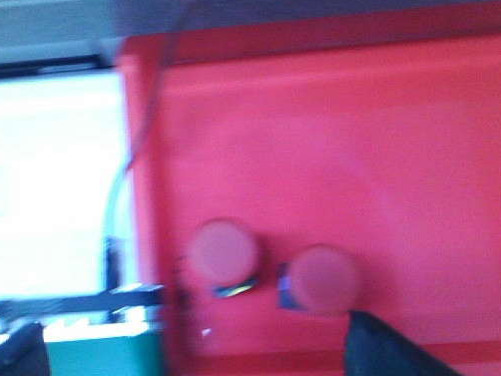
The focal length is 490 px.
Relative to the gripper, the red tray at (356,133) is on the right.
